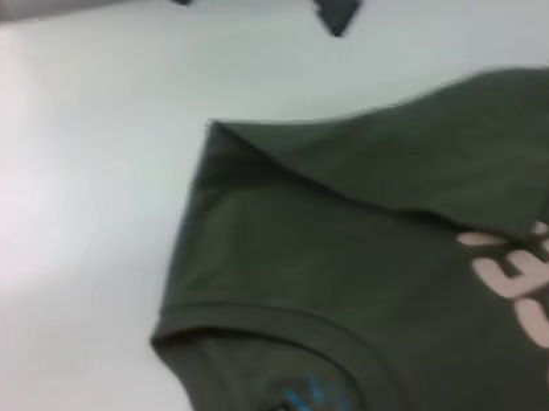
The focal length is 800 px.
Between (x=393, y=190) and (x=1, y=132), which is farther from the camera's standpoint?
(x=1, y=132)

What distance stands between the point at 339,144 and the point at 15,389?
0.27 m

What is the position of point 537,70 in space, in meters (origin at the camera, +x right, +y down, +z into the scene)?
(0.206, -0.105, 0.618)

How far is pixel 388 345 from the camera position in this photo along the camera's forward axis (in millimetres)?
427

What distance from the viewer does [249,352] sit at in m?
0.44

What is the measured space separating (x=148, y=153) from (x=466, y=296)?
0.27 m

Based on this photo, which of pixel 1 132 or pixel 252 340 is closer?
pixel 252 340

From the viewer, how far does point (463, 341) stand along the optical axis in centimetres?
42.1

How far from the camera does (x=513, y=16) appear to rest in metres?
0.71

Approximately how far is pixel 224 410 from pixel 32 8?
0.59 metres

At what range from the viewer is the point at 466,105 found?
1.949ft

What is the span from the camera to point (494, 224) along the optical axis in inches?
19.15

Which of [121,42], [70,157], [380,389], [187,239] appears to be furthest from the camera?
[121,42]

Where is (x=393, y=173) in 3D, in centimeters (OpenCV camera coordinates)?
(8.1, -2.2, 54.3)

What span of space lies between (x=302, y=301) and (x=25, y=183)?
0.25 m

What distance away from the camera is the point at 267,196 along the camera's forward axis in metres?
0.54

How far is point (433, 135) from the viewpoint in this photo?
0.57 metres

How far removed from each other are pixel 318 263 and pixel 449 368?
10.7 cm

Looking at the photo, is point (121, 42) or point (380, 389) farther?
point (121, 42)

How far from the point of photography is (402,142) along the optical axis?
569 mm

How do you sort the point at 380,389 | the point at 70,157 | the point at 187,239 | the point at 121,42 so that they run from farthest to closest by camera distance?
1. the point at 121,42
2. the point at 70,157
3. the point at 187,239
4. the point at 380,389

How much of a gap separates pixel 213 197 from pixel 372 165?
0.366 feet

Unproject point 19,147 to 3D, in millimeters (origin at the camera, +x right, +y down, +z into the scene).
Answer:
(-198, -46, 630)
